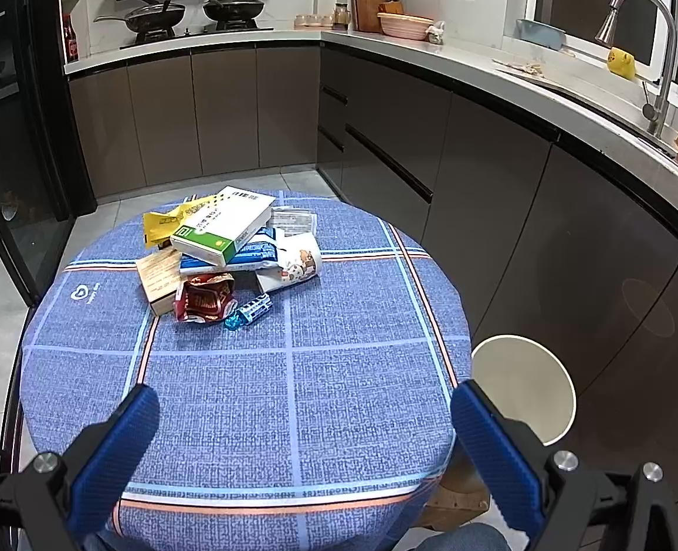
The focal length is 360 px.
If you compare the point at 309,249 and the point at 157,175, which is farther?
the point at 157,175

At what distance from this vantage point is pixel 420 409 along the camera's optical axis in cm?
32.7

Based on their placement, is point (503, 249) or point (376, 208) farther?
point (376, 208)

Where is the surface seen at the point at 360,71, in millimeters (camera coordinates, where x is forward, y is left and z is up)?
(1238, -96, 785)

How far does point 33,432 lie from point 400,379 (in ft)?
1.26

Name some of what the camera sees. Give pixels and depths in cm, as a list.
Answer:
- white-and-green box [221, 230]: 38.1 cm
- yellow wrapper [165, 224]: 38.9 cm
- white printed wrapper [297, 268]: 41.9 cm
- white bin [523, 391]: 56.6 cm
- crumpled red wrapper [206, 297]: 37.6 cm
- small blue candy [250, 312]: 38.2 cm

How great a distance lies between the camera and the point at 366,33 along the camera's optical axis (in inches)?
61.27

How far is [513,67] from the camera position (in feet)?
3.40

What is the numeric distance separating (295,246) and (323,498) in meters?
0.28

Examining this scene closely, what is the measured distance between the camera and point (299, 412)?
316 mm

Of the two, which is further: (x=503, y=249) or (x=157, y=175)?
(x=157, y=175)

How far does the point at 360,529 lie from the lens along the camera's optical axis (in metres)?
0.24

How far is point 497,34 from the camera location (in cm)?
116.0

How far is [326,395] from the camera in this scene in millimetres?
334

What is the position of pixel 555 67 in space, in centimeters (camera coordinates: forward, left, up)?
(97.6, -79.8, 74.7)

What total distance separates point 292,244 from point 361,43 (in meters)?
1.10

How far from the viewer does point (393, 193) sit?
4.077 feet

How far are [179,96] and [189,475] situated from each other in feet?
5.52
